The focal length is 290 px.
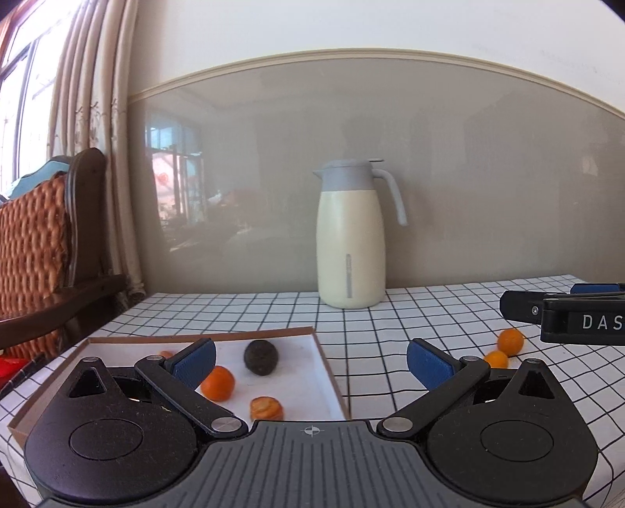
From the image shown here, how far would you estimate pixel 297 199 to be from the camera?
636 millimetres

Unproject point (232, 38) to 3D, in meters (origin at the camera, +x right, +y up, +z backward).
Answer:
(-0.207, 0.604, -0.562)

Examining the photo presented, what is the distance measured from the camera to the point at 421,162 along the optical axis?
59.2 centimetres

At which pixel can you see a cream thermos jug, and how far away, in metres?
(350, 235), 0.505 metres

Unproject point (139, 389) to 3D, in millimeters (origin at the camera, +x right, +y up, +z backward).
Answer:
(-58, -40, -79)

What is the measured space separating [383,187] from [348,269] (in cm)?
20.9

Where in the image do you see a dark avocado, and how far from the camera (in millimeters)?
[261,358], 336 millimeters

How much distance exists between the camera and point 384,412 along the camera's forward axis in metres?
0.264

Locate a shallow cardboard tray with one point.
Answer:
[326,375]

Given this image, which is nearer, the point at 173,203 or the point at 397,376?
the point at 397,376

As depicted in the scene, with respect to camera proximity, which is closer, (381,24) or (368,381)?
(368,381)

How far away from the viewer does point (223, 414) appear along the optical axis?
6.5 cm

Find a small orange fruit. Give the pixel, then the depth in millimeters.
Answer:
[266,407], 248 millimeters

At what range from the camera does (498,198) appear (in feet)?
1.932

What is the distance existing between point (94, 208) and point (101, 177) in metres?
0.087

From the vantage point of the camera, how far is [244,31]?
55.6cm

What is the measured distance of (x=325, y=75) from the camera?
565mm

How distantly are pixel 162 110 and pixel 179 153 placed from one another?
0.143 m

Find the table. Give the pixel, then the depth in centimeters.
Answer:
(410, 313), 49.6 centimeters

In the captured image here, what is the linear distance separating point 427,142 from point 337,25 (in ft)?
1.240

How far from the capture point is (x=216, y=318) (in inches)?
20.64

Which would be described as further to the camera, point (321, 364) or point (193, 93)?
point (193, 93)
